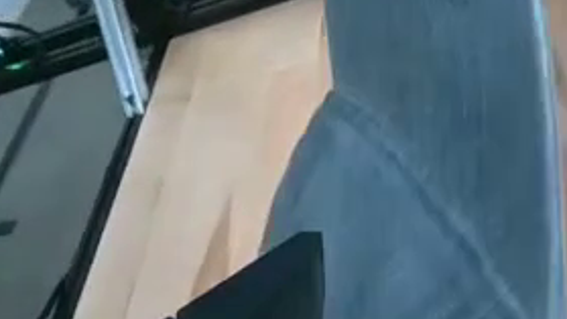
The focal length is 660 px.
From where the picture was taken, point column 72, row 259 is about 0.590 meters away.
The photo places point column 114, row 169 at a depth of 0.642 meters.
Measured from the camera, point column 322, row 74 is 0.582 meters away.
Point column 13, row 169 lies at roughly 2.286 meters from the camera.
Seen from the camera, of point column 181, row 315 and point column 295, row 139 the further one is point column 295, row 139.
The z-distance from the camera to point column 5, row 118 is 2.507 meters.
